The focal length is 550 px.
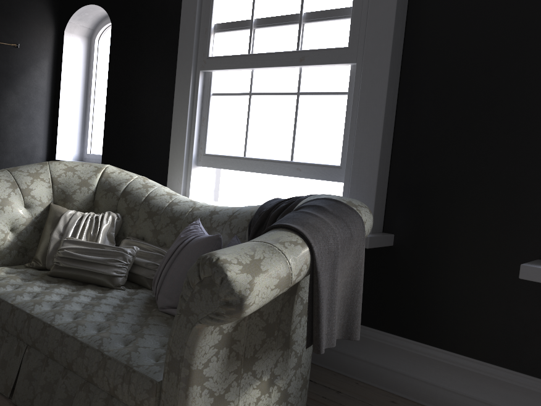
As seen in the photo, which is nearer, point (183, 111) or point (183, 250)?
point (183, 250)

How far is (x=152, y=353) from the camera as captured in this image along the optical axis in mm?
2230

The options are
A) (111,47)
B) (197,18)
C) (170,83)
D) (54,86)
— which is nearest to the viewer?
(197,18)

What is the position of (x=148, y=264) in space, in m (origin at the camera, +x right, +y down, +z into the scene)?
(-0.72, 0.37, 3.23)

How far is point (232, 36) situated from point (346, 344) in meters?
2.28

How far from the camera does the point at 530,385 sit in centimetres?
273

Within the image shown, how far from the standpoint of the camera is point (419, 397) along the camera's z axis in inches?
121

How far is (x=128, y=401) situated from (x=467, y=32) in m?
2.48

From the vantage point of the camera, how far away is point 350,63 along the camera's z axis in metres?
3.29

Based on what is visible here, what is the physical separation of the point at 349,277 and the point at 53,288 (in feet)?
5.70

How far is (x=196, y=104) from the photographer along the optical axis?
4.15 metres

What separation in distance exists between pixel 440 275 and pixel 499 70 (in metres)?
1.14

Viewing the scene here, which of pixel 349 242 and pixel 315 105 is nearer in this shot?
pixel 349 242

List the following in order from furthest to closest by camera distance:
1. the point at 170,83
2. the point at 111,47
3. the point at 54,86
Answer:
the point at 54,86 → the point at 111,47 → the point at 170,83

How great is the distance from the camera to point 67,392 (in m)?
2.38

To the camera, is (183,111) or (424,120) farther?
(183,111)

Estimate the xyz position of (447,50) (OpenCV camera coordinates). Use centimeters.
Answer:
(98, -84, 303)

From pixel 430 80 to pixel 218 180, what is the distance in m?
2.09

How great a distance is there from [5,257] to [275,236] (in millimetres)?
2347

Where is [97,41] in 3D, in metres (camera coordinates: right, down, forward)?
(-1.82, -1.70, 5.76)

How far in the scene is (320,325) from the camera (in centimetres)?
198

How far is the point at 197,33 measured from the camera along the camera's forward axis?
415 centimetres

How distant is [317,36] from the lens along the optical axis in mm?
3481
